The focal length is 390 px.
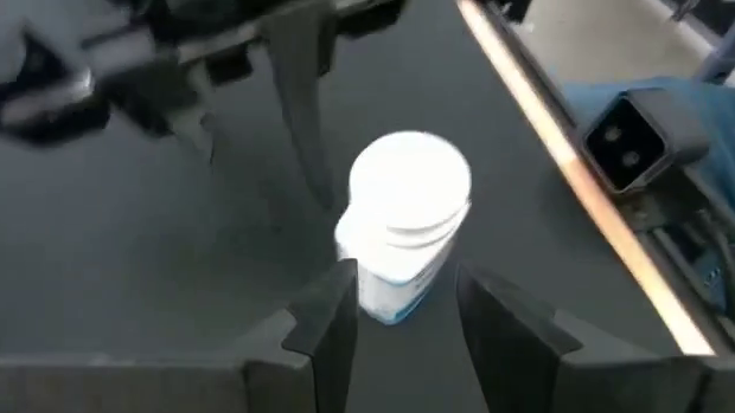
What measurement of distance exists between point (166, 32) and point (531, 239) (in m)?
0.198

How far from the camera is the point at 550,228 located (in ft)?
0.707

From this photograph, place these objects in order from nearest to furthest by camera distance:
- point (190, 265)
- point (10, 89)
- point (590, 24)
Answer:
point (10, 89) → point (190, 265) → point (590, 24)

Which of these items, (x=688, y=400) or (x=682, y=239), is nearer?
(x=688, y=400)

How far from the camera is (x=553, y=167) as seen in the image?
23.8 cm

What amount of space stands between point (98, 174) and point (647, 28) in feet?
5.993

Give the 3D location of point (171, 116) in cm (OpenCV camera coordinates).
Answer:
(-7.4, -3.4, 14.6)

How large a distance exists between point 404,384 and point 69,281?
17.3 centimetres

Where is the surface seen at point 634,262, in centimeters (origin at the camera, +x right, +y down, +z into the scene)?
(14.6, 3.0, 20.5)

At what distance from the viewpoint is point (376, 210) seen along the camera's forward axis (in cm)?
12.0

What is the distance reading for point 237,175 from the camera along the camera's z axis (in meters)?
0.228

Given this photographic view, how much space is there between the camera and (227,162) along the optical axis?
0.233m

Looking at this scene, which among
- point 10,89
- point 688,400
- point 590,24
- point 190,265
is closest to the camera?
point 688,400

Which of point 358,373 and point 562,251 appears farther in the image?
point 562,251

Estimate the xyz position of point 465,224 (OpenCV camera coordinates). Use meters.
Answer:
(0.055, 0.010, 0.215)

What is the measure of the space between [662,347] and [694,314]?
0.029 m

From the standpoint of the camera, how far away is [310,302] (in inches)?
3.06

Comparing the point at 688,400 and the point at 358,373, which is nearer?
the point at 688,400

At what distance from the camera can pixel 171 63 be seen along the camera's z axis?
14.1cm

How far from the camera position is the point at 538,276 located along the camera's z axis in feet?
0.657

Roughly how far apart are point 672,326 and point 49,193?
34.3 cm

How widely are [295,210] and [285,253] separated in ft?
0.089

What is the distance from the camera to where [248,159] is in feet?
0.770
